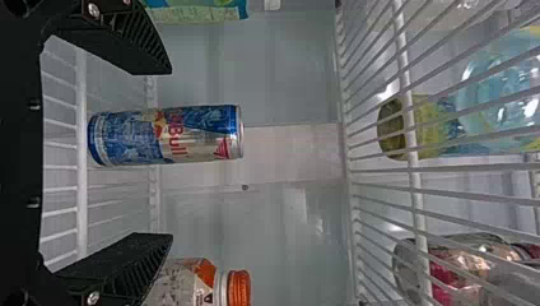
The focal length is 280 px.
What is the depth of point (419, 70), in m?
0.437
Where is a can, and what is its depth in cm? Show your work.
Position in the image: (191, 134)
Opposite edges: (88, 140), (242, 131)
Size in the image = sqrt((242 - 88)^2 + (140 - 131)^2) = 154 px
Actual size ≈ 13.3 cm
Depth = focal length * actual size / size in the image = 280 * 13.3 / 154 = 24.2 cm
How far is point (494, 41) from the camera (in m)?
0.143
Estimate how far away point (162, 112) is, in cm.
24.4
